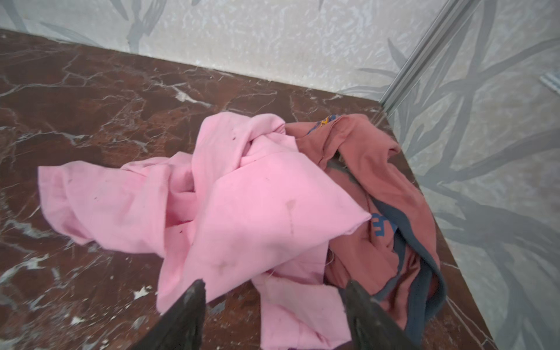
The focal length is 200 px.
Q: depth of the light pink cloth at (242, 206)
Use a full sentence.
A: The depth of the light pink cloth at (242, 206) is 17.3 cm.
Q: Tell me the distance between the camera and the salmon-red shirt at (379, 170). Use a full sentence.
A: The estimated depth of the salmon-red shirt at (379, 170) from the camera is 23.1 cm.
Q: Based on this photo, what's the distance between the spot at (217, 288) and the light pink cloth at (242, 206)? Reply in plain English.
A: Straight-line distance, the spot at (217, 288) to the light pink cloth at (242, 206): 6.6 cm.
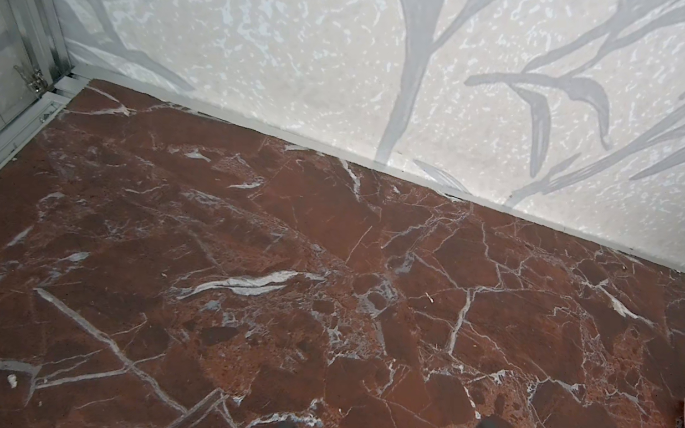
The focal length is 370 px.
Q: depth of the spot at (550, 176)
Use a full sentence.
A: The depth of the spot at (550, 176) is 49.1 cm.
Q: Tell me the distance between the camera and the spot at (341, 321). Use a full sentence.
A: The estimated depth of the spot at (341, 321) from the camera is 34.2 cm.
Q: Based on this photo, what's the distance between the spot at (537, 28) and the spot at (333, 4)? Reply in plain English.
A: Straight-line distance, the spot at (537, 28) to the spot at (333, 4): 21.3 cm.
